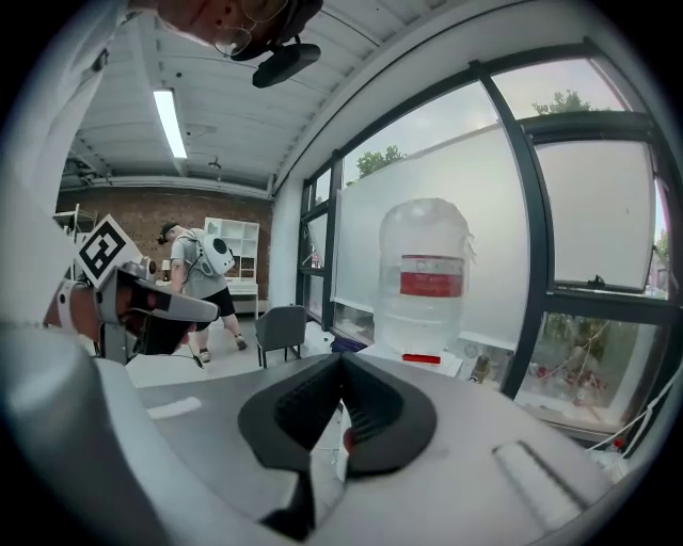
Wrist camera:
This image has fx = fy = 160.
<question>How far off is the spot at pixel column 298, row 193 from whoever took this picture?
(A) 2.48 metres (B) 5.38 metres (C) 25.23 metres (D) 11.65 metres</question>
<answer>A</answer>
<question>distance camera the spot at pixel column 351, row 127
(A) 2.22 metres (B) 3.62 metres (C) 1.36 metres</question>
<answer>C</answer>
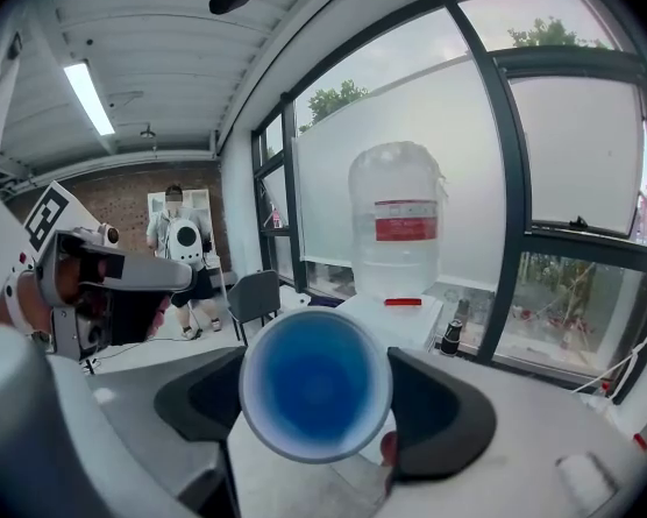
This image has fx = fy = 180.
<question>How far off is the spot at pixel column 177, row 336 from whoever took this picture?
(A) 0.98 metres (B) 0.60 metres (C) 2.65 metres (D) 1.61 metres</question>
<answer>D</answer>
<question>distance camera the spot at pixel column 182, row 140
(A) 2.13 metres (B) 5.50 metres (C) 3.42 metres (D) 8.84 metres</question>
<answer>A</answer>
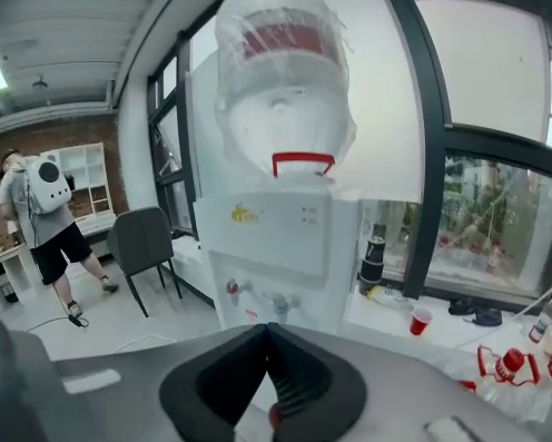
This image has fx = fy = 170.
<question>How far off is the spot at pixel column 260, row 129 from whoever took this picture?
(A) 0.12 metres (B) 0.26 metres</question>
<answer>B</answer>
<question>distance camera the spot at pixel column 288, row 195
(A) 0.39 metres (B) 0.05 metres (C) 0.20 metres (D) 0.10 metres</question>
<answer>C</answer>
